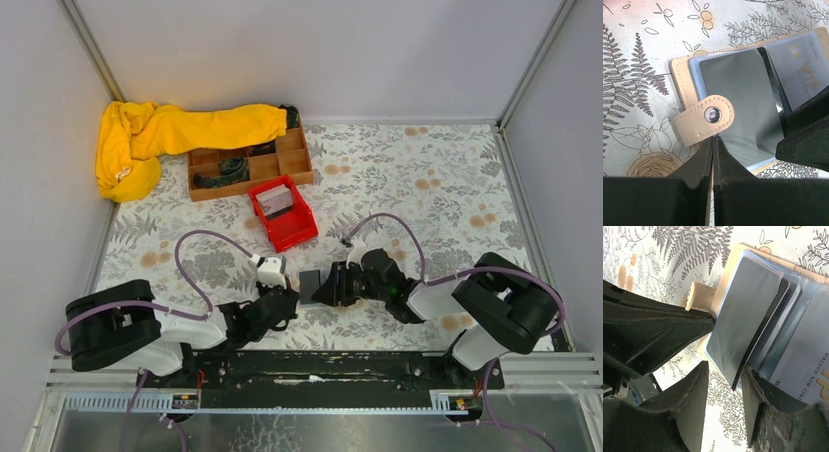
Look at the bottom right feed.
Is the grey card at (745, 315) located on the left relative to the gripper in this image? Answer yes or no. no
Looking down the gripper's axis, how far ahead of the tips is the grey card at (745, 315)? 28 millimetres
